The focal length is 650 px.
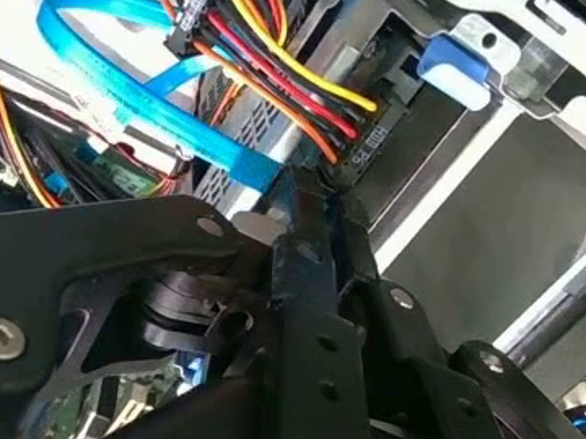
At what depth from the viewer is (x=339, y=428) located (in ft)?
0.247

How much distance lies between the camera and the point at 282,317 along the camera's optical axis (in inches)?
3.61

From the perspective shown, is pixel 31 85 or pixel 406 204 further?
pixel 31 85

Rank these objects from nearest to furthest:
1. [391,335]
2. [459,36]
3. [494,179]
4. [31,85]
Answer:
[391,335], [459,36], [494,179], [31,85]

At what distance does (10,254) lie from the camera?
81 millimetres

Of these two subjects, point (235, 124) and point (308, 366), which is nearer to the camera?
point (308, 366)

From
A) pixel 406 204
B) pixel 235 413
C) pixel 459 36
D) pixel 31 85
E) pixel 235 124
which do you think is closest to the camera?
pixel 235 413

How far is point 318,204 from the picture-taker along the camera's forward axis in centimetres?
14.0

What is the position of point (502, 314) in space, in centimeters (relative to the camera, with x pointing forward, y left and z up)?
(18.9, -6.1, -2.8)

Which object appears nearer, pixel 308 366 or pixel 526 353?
pixel 308 366

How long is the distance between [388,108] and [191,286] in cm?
7.0

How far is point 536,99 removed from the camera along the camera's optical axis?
0.514 ft

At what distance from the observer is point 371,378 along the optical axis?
0.113 m

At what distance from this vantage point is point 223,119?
22.9 cm

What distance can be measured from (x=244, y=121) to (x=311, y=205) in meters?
0.078

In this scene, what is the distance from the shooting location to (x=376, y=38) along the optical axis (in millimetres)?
154

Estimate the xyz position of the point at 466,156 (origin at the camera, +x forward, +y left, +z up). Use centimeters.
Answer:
(16.2, -4.3, 1.5)

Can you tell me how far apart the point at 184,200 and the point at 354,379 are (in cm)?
4.7

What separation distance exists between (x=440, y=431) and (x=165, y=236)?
50 millimetres

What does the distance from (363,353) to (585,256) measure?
79 mm

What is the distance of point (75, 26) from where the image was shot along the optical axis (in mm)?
281

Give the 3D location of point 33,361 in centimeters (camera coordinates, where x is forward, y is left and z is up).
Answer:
(6.9, 2.8, -1.6)
